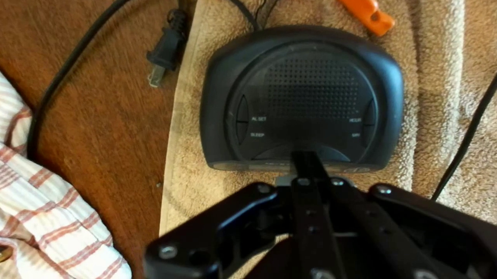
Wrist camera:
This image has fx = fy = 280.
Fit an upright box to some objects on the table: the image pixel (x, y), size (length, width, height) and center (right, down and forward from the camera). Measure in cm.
- black power plug: [165, 56], [5.4, 1.9, 1.8], [-5.5, -6.3, 20.0] cm

